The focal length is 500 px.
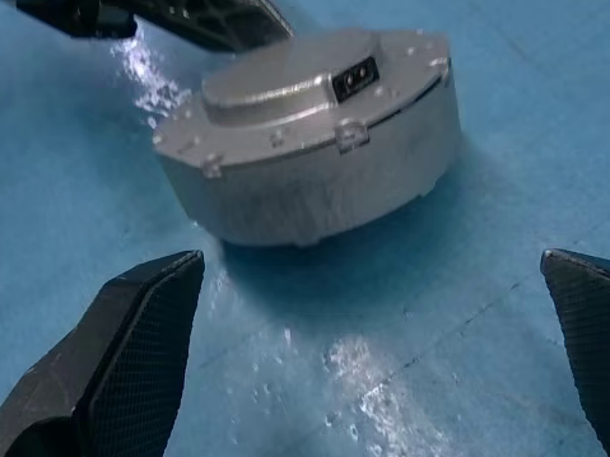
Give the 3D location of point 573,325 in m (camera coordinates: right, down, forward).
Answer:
(0.049, 0.018, 0.091)

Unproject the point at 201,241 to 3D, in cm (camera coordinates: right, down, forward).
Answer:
(-3.8, 0.5, 18.5)

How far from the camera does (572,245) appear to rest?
156mm

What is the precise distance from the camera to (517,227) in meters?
0.162

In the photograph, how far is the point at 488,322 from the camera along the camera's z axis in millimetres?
148

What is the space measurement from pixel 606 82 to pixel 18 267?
0.239 m

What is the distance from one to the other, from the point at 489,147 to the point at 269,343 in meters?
0.104

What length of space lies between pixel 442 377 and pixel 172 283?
90mm

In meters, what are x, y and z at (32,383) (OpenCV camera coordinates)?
(-0.034, 0.019, 0.064)

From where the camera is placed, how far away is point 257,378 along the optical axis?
0.503 ft

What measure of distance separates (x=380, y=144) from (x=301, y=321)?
65 millimetres

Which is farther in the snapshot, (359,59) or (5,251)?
(5,251)

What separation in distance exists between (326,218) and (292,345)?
1.83 inches

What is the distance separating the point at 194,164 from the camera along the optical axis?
13.2 centimetres

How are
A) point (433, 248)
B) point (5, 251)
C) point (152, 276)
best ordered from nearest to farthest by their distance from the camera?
point (152, 276) → point (433, 248) → point (5, 251)

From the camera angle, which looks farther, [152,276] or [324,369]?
[324,369]

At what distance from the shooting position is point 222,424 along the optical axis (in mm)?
148

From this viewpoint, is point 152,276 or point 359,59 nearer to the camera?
point 152,276

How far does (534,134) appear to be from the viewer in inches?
7.06

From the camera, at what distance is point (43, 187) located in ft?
0.729

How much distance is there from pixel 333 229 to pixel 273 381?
0.167 feet

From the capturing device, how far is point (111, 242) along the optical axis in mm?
193

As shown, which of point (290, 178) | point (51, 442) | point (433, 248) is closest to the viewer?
point (51, 442)
